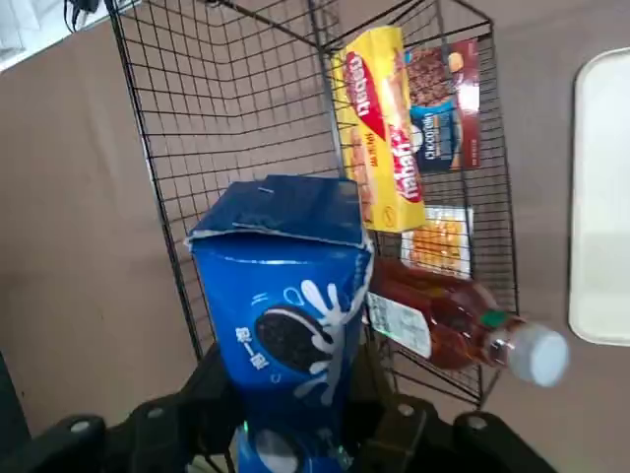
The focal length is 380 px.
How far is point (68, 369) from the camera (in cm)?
114.5
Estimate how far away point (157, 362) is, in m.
0.954
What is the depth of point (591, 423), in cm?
56.0
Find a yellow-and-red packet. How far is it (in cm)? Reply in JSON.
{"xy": [368, 69], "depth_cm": 36.9}
